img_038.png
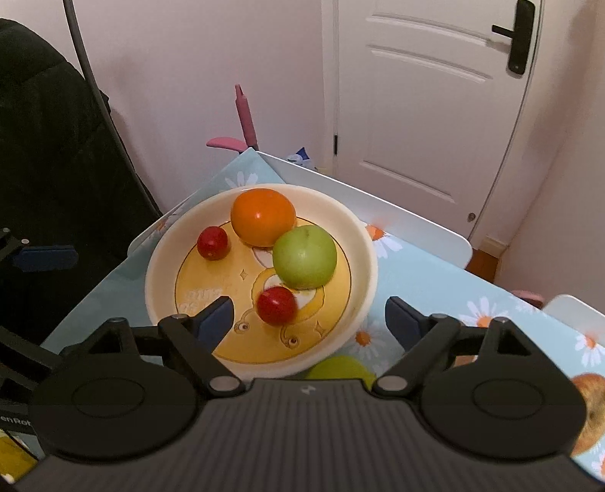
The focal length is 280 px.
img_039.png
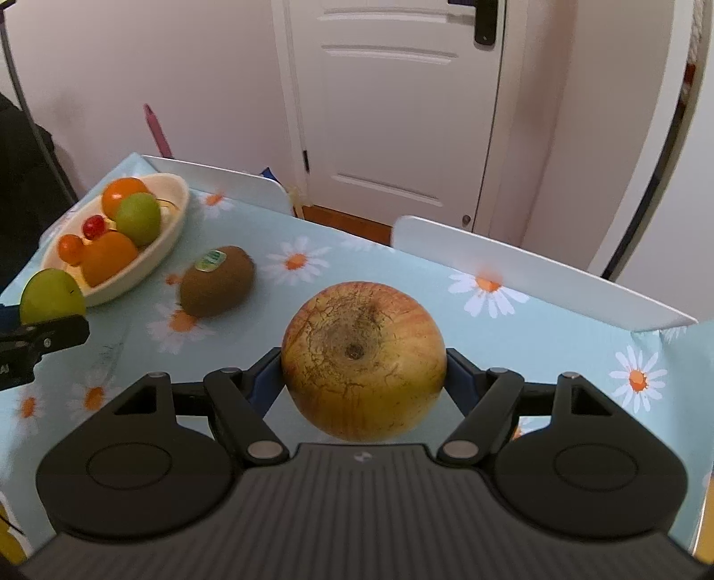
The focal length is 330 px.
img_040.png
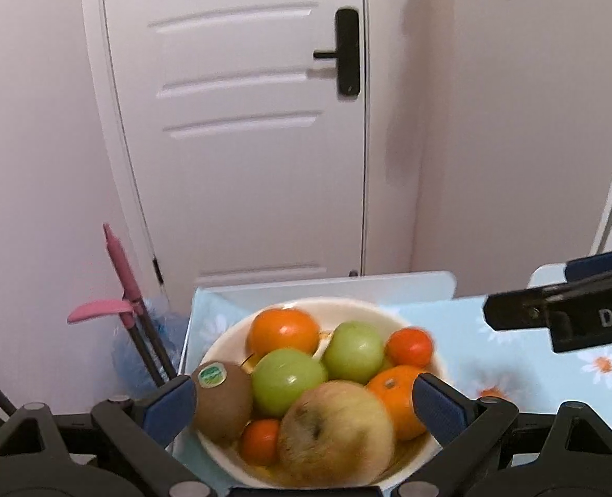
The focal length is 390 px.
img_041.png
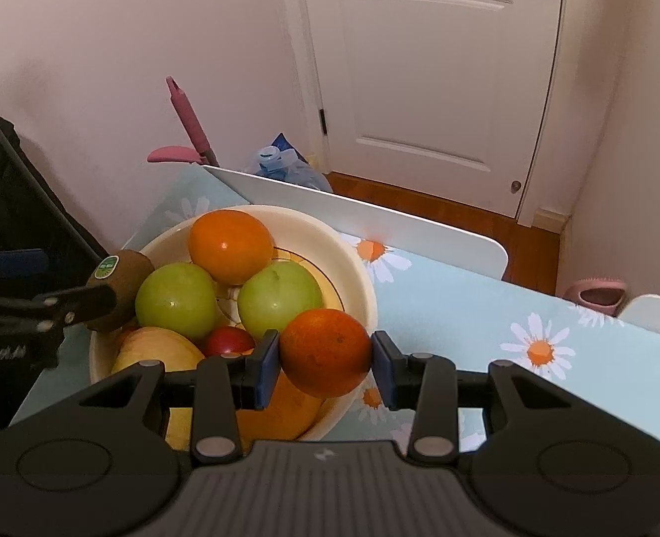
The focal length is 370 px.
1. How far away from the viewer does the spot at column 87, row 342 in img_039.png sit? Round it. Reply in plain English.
Seen from the camera, the spot at column 87, row 342 in img_039.png lies at a depth of 0.21 meters.
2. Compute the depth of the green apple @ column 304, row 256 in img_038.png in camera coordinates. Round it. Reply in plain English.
From the lens, the green apple @ column 304, row 256 in img_038.png is about 0.21 meters away.
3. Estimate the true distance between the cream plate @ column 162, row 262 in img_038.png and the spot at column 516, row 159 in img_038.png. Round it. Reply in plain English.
The distance separating the cream plate @ column 162, row 262 in img_038.png and the spot at column 516, row 159 in img_038.png is roughly 1.13 meters.
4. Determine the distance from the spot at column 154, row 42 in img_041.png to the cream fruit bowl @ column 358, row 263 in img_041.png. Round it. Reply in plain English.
The distance from the spot at column 154, row 42 in img_041.png to the cream fruit bowl @ column 358, row 263 in img_041.png is 0.75 meters.
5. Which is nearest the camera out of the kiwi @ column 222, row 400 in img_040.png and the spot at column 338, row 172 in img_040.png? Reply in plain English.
Between the kiwi @ column 222, row 400 in img_040.png and the spot at column 338, row 172 in img_040.png, the one more in the foreground is the kiwi @ column 222, row 400 in img_040.png.
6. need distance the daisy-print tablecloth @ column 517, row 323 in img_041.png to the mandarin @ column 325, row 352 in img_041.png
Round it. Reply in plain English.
The vector from the daisy-print tablecloth @ column 517, row 323 in img_041.png to the mandarin @ column 325, row 352 in img_041.png has a length of 0.17 meters.
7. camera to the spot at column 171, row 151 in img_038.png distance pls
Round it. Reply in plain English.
In camera coordinates, the spot at column 171, row 151 in img_038.png has a depth of 0.71 meters.
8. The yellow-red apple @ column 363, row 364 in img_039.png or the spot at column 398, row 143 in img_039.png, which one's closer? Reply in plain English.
Of the spot at column 398, row 143 in img_039.png and the yellow-red apple @ column 363, row 364 in img_039.png, the one in front from the camera's view is the yellow-red apple @ column 363, row 364 in img_039.png.
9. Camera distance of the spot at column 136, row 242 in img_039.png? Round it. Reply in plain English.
The camera is separated from the spot at column 136, row 242 in img_039.png by 0.26 meters.
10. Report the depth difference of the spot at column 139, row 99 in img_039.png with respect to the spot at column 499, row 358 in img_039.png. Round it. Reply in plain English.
Subtracting the depth of the spot at column 499, row 358 in img_039.png from that of the spot at column 139, row 99 in img_039.png gives 0.47 meters.
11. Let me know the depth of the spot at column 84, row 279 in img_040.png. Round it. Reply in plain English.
Along the camera's viewing axis, the spot at column 84, row 279 in img_040.png is 0.93 meters out.
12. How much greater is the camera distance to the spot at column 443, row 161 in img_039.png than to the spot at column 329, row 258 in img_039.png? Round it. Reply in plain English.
The spot at column 443, row 161 in img_039.png sits deeper in the scene than the spot at column 329, row 258 in img_039.png, by 0.85 meters.
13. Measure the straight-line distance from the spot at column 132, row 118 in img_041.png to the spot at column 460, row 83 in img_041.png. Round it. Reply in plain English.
The vector from the spot at column 132, row 118 in img_041.png to the spot at column 460, row 83 in img_041.png has a length of 0.89 meters.
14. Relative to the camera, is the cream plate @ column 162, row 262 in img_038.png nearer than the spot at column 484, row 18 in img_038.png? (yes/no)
yes
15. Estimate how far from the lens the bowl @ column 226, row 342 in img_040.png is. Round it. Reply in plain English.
From where the picture was taken, the bowl @ column 226, row 342 in img_040.png is about 0.32 meters away.
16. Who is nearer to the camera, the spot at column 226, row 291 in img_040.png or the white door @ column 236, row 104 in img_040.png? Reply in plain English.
Between the spot at column 226, row 291 in img_040.png and the white door @ column 236, row 104 in img_040.png, the one that comes first in depth is the spot at column 226, row 291 in img_040.png.
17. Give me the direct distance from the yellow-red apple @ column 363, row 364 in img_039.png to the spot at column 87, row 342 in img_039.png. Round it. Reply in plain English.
The Euclidean distance from the yellow-red apple @ column 363, row 364 in img_039.png to the spot at column 87, row 342 in img_039.png measures 0.26 meters.
